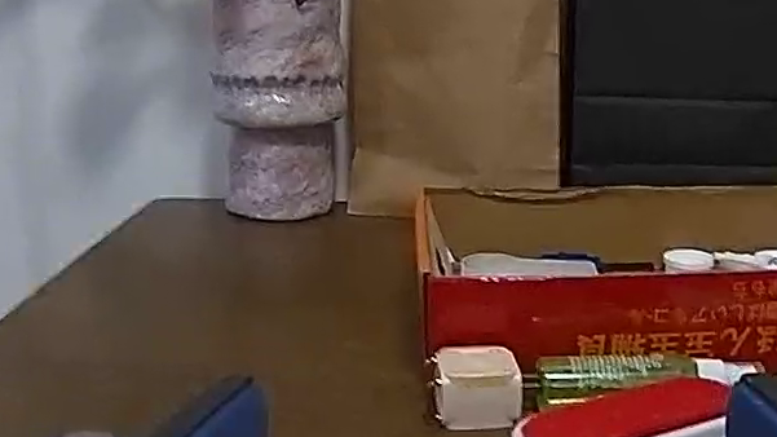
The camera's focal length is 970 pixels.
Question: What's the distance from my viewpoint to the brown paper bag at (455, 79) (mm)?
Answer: 938

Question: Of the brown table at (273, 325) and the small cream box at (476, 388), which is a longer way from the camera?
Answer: brown table

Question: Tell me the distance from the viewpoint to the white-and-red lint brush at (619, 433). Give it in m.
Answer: 0.443

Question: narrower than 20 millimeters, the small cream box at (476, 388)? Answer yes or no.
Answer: No

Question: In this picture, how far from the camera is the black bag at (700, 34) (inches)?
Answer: 34.9

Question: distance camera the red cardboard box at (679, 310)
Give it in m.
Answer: 0.557

